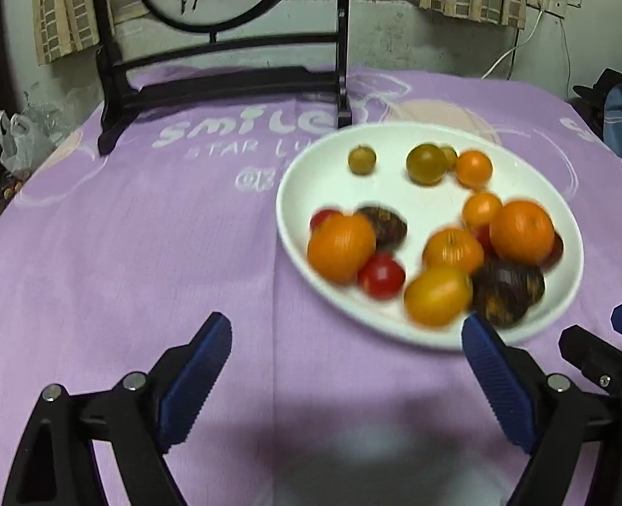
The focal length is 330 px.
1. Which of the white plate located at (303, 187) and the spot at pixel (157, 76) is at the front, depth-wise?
It looks like the white plate located at (303, 187) is nearer.
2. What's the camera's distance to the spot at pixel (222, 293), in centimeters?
Its depth is about 22.4 cm.
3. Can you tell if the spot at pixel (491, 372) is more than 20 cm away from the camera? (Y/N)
N.
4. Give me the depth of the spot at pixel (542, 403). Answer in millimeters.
Close to 62 mm.
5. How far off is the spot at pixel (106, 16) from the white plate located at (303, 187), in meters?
Somewhere around 0.397 m.
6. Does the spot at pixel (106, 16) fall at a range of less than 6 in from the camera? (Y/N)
N.
